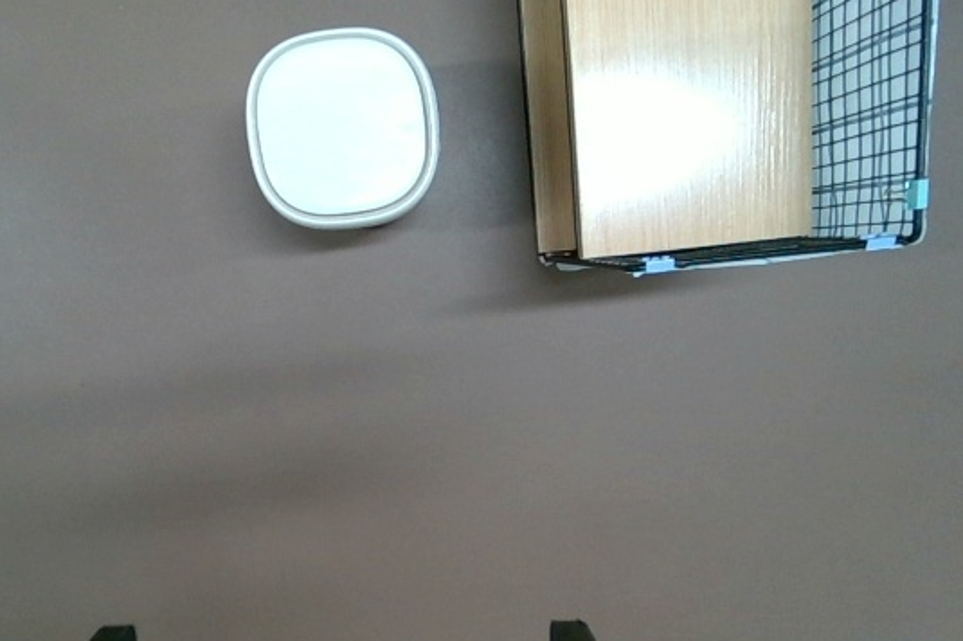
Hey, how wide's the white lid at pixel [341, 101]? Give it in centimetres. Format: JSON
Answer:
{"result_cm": 13.0}
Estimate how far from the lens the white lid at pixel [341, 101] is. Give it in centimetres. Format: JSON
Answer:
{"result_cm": 47.4}
